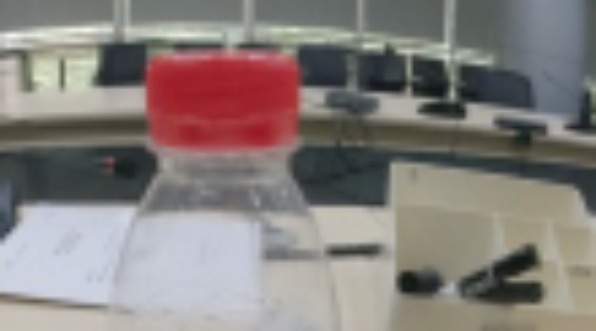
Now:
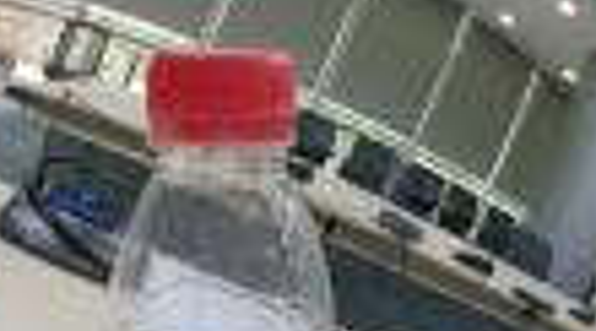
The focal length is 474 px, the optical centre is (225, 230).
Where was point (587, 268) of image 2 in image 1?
[574, 87]
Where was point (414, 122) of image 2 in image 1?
[353, 13]
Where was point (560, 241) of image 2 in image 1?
[535, 68]
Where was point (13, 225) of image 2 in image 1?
out of view
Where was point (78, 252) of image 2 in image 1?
out of view
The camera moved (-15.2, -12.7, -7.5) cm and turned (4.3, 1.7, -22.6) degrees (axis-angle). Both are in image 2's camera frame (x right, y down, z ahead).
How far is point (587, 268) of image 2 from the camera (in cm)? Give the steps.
In image 1: (574, 87)
Lens distortion: too large to triangulate
Depth ≈ 348.3 cm
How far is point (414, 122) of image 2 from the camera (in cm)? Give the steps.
In image 1: (353, 13)
Lens distortion: too large to triangulate
Depth ≈ 515.0 cm
